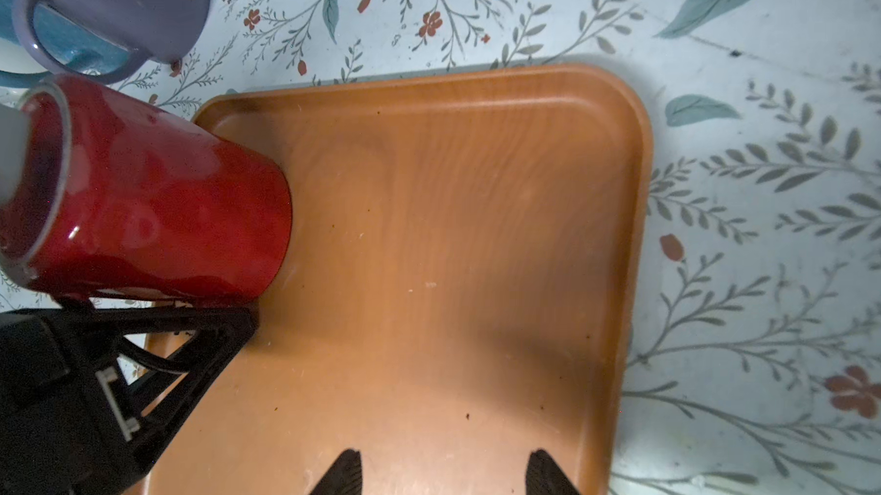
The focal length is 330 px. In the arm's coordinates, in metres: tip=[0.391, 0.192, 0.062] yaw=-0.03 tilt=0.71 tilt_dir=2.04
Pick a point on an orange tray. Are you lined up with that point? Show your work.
Orange tray: at (450, 248)
Where the gripper would land if lowered vertically: (484, 424)
Offset right in the picture ≈ -0.014 m
Offset up in the picture ≈ 0.071 m
Picture right, in the arm's axes = (cos(yaw), sin(yaw)) = (cos(-0.03), sin(-0.03)) = (1.000, -0.030)
Picture up, in the arm's axes = (-sin(yaw), cos(yaw)) = (0.030, 1.000)
Move = offset right * picture right + offset up * picture up = -0.014 * (1.000, -0.030) + 0.071 * (0.030, 1.000) = (-0.012, 0.071) m
Goal = tip + move = (0.391, 0.192) + (-0.012, 0.071) = (0.379, 0.263) m
Length of the move = sqrt((-0.012)^2 + 0.071^2) = 0.072 m
Lined up (within 0.02 m)? 0.072 >= 0.02, so no
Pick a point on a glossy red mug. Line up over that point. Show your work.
Glossy red mug: at (160, 197)
Where the gripper would land if lowered vertically: (484, 424)
Offset right in the picture ≈ -0.114 m
Offset up in the picture ≈ 0.086 m
Picture right, in the arm's axes = (cos(yaw), sin(yaw)) = (cos(-0.03), sin(-0.03)) = (1.000, -0.030)
Picture up, in the arm's axes = (-sin(yaw), cos(yaw)) = (0.030, 1.000)
Move = offset right * picture right + offset up * picture up = -0.114 * (1.000, -0.030) + 0.086 * (0.030, 1.000) = (-0.111, 0.089) m
Goal = tip + move = (0.391, 0.192) + (-0.111, 0.089) = (0.280, 0.281) m
Length of the move = sqrt((-0.111)^2 + 0.089^2) = 0.142 m
Lined up before moving (within 0.02 m)? 0.142 >= 0.02, so no
